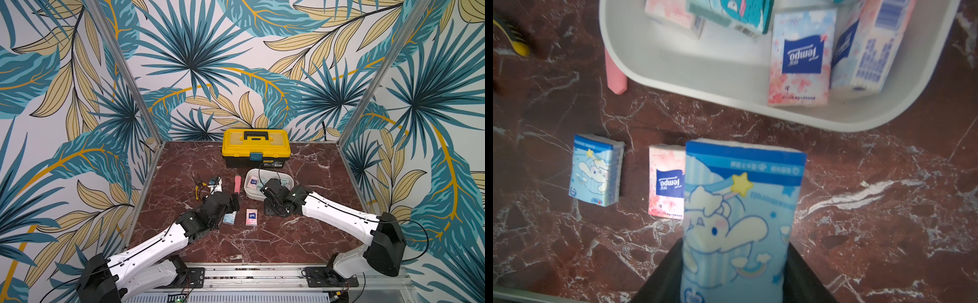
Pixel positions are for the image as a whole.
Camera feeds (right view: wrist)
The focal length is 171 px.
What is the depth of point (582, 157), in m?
0.197
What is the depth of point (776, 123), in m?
0.190
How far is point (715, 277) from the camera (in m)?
0.071
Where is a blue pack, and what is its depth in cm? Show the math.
Pixel: (739, 199)
Edge pixels: (683, 220), (792, 226)
Size in pixels = sqrt((792 - 683)^2 + (226 - 220)^2) = 109 px
Real size ≈ 4.7 cm
Distance from the camera = focal length * real size / size in pixels = 171 * 4.7 / 109 = 7.4 cm
